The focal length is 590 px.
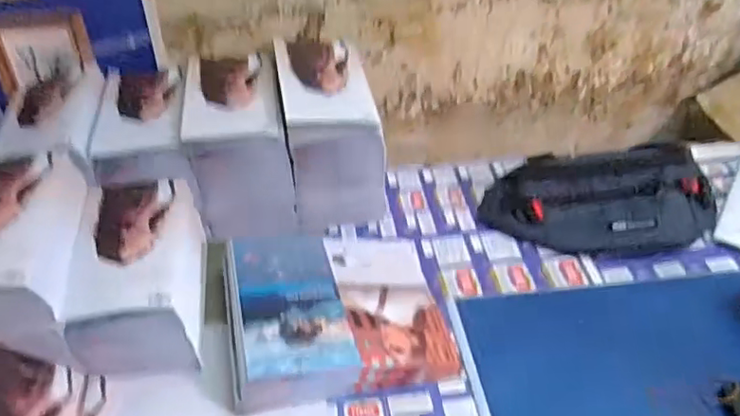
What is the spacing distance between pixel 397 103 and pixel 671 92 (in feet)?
1.405

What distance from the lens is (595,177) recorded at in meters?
0.716

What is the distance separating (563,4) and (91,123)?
0.614 m

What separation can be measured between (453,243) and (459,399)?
207 millimetres

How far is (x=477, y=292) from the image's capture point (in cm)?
65.8

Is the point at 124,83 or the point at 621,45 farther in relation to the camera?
the point at 621,45

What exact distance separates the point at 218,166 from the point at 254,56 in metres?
0.178

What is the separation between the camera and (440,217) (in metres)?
0.752

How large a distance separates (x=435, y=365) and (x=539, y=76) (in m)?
0.478

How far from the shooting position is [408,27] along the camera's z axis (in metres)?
0.775

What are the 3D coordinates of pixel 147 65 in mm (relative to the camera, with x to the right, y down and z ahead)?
(-287, -183, 733)

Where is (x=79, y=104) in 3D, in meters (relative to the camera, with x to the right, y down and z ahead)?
(-0.341, -0.121, 0.664)

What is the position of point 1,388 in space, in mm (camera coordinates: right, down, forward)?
(-309, 151, 480)

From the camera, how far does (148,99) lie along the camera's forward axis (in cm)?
68.8

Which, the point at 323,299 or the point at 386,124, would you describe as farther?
the point at 386,124

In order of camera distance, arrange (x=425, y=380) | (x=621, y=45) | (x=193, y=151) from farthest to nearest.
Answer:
(x=621, y=45) > (x=193, y=151) > (x=425, y=380)

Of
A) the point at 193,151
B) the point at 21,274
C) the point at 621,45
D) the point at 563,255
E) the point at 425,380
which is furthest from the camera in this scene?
the point at 621,45

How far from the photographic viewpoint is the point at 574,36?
831 millimetres

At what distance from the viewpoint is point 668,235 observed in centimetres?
70.4

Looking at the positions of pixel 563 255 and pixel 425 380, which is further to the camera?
pixel 563 255

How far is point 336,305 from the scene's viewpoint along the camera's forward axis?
0.590 metres

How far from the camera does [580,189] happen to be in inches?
27.98

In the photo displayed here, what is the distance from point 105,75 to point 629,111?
76.8 cm
